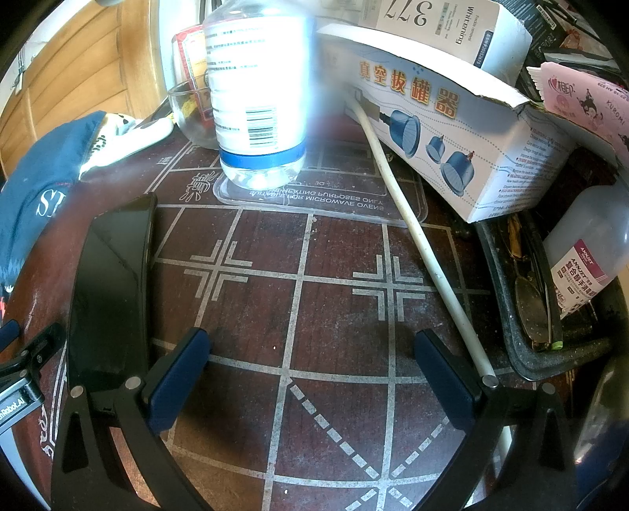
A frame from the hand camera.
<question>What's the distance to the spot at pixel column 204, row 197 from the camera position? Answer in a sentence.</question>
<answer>The estimated depth of the spot at pixel column 204, row 197 from the camera is 164 mm.</answer>
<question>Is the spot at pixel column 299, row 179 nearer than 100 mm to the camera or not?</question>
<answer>No.</answer>
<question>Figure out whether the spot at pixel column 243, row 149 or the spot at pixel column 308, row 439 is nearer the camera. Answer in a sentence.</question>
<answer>Weighing the spot at pixel column 308, row 439 against the spot at pixel column 243, row 149 for camera distance, the nearer is the spot at pixel column 308, row 439.</answer>
